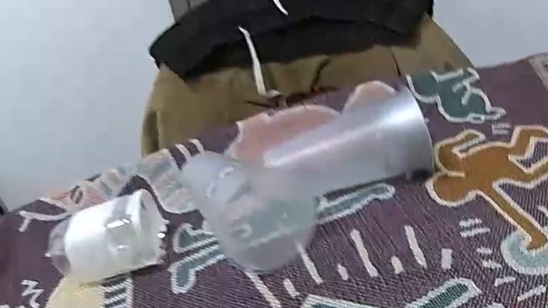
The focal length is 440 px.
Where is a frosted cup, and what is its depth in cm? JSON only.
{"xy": [379, 140], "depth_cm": 38.7}
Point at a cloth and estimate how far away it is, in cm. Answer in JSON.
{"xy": [183, 108], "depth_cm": 67.7}
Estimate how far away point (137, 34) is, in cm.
148.7
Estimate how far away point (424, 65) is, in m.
0.651
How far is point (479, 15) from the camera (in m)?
1.222
